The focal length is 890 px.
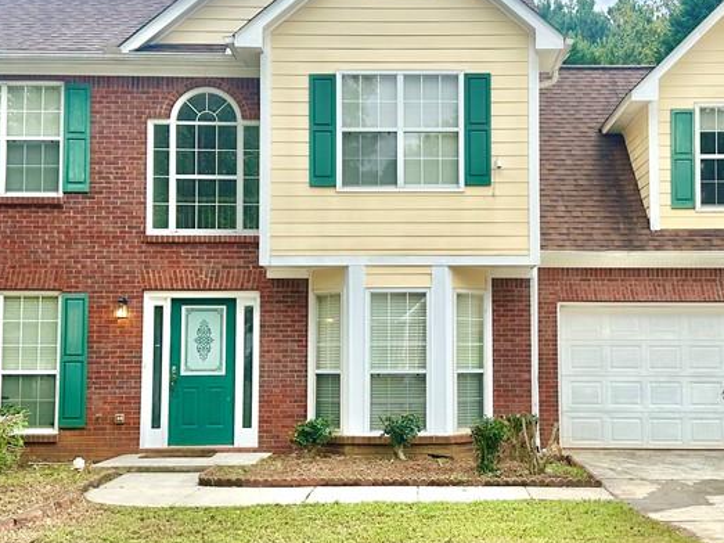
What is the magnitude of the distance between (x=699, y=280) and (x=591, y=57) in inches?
855

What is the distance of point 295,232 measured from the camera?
477 inches

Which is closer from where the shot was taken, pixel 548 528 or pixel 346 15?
pixel 548 528

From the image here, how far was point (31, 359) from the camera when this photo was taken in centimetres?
1301

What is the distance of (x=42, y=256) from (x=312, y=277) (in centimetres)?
387

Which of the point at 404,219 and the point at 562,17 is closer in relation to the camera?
the point at 404,219

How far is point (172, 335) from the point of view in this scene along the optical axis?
42.7ft

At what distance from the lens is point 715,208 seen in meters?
13.2

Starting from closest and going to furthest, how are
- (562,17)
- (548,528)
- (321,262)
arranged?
(548,528)
(321,262)
(562,17)

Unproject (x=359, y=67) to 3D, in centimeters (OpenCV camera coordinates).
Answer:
(-2, -279, 1228)

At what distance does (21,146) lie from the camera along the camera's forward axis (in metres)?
13.3

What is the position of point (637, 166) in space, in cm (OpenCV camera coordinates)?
(444, -168, 1406)

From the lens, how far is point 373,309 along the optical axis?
12075 millimetres

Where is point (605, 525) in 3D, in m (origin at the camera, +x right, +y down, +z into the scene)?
(2.06, 2.15, 7.34)

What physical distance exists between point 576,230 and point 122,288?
670 cm

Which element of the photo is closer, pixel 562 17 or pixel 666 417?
pixel 666 417

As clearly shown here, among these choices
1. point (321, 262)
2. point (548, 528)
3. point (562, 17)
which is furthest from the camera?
point (562, 17)

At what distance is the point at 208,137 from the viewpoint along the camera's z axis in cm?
1325

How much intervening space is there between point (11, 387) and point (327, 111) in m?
5.93

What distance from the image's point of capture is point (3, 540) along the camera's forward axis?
7.52 m

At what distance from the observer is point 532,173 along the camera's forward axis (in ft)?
39.5

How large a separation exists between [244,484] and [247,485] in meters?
0.04

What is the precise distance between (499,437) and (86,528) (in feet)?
15.8
